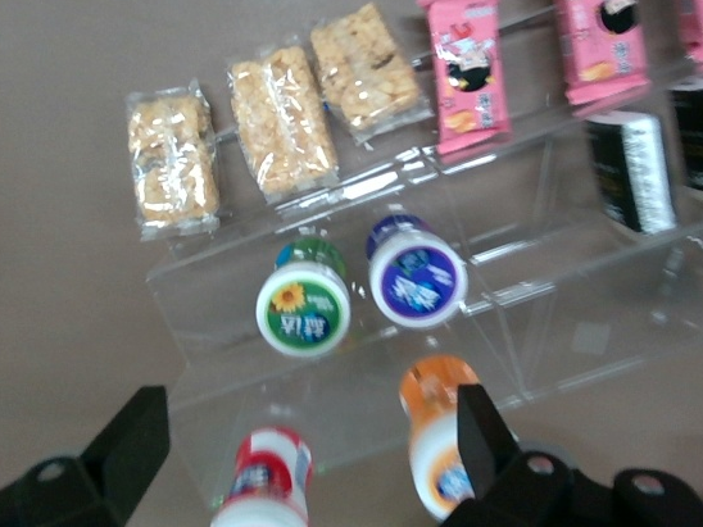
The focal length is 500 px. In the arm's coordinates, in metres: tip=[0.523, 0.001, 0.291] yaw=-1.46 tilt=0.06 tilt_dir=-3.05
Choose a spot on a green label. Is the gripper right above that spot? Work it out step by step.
Green label: pixel (304, 312)
Where the gripper would land: (332, 264)
Offset right in the image ≈ -0.017 m
Offset up in the image ≈ -0.025 m
Image right, in the arm's axes = (cos(yaw), sin(yaw)) = (cos(-1.46), sin(-1.46)) = (0.111, -0.994)
Image up, in the arm's axes = (-sin(yaw), cos(yaw)) = (0.994, 0.111)
Move = offset right × image right + offset up × image up = -0.017 × (0.111, -0.994) + (-0.025) × (0.994, 0.111) = (-0.027, 0.014) m
Target = tip + move = (0.523, 0.001) + (-0.027, 0.014) = (0.496, 0.015) m
Distance to move = √((-0.027)² + 0.014²) = 0.030 m
Lined up (within 0.02 m)? 0.030 ≥ 0.02, so no
